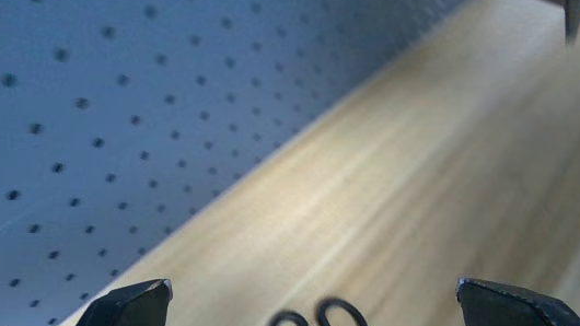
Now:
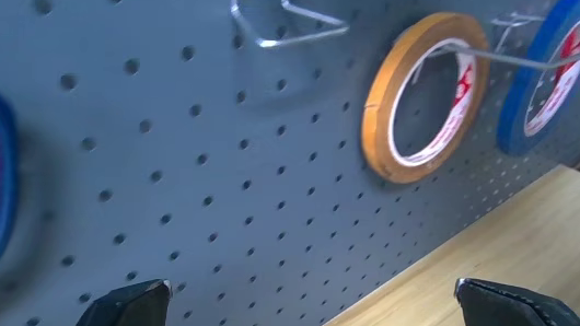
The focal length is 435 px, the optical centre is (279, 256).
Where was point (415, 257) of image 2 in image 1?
[348, 78]
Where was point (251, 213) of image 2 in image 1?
out of view
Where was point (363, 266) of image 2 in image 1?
[294, 85]
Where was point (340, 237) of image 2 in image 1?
[264, 43]
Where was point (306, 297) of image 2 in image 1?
[235, 121]
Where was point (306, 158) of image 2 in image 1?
out of view
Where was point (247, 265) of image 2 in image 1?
[158, 73]
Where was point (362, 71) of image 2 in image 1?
out of view
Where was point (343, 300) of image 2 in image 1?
[276, 128]
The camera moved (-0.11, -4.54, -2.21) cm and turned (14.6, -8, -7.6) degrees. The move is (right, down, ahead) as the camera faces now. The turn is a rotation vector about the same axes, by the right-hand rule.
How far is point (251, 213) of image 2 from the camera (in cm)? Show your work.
In image 1: out of view, so can't triangulate
Estimated depth ≈ 24.3 cm
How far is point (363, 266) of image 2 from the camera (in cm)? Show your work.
In image 1: (294, 85)
Lens distortion: small
Corrected for the turn = (294, 85) rotated by (-14.6, 8, 7.6) degrees = (367, 209)
Shift in y = 209 - 266 = -57 px
Pixels from centre = 209 - 256 = -47 px
Depth = (focal length × move down - pixels from centre × move ahead) / shift = (435 × (-4.54) - (-47) × (-2.21)) / (-57) = (-1974.9 - 103.87) / (-57) = -2078.77 / (-57) = 36.5 cm
